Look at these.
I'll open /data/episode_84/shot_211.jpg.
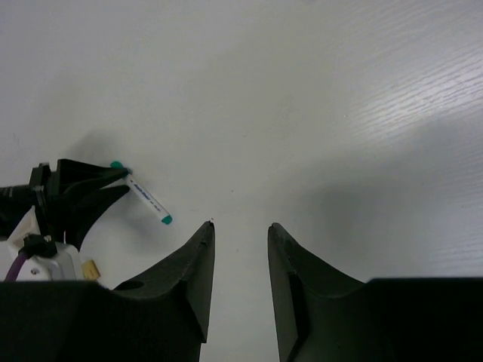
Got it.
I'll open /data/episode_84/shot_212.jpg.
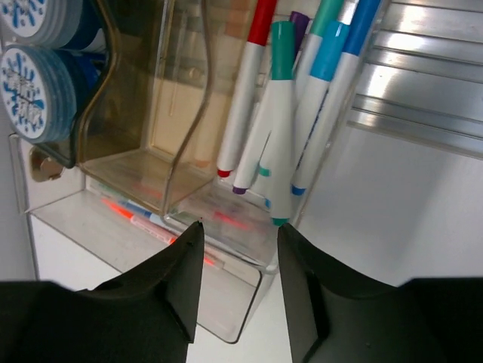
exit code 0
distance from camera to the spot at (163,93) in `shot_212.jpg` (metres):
0.239
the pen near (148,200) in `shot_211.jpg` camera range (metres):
0.392
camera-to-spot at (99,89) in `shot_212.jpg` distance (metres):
0.197
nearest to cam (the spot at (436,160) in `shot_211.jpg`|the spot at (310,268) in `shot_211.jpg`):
spot at (310,268) in `shot_211.jpg`
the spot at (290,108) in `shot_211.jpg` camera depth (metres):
0.274
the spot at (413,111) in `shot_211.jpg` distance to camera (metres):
0.226
